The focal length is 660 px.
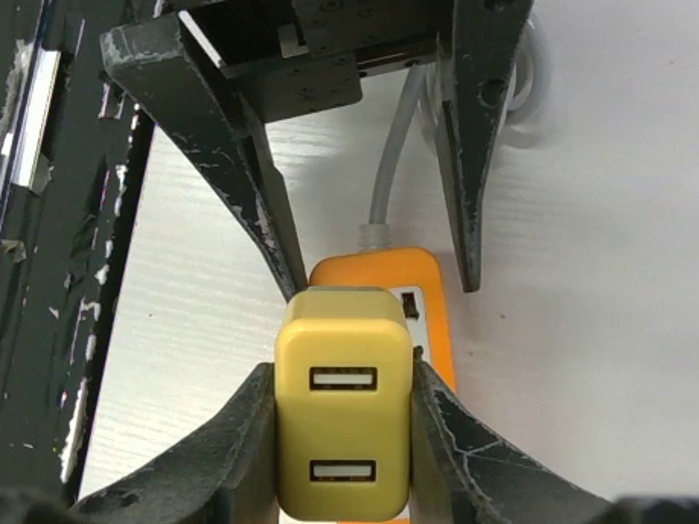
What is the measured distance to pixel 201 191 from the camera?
1.005 feet

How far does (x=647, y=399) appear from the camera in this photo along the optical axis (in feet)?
0.858

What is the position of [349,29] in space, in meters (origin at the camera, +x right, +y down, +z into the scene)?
(0.000, -0.066, 0.192)

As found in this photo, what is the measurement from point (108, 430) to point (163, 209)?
0.104 m

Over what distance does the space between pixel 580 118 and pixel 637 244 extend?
59mm

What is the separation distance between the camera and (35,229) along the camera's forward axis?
1.032ft

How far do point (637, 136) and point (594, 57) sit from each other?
0.131 ft

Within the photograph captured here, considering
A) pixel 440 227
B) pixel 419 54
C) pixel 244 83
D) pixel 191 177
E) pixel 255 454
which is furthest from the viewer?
pixel 191 177

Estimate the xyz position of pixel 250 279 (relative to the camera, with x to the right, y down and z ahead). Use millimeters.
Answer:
(-44, 8, 295)

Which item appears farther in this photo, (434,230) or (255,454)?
(434,230)

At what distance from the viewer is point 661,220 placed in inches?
10.76

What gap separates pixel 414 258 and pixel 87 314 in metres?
0.160

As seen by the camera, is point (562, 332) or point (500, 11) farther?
point (562, 332)

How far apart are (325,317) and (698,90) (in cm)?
23.5

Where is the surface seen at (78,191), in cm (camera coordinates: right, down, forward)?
(-12.9, -3.3, 31.5)

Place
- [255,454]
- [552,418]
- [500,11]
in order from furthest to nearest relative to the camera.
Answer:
[552,418] > [500,11] > [255,454]

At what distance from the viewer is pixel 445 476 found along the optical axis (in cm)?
8.3

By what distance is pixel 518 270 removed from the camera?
0.278 meters

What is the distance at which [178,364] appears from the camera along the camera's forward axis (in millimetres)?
293

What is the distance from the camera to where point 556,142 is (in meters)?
0.286

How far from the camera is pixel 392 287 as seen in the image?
0.238 meters

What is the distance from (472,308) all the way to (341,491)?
167mm
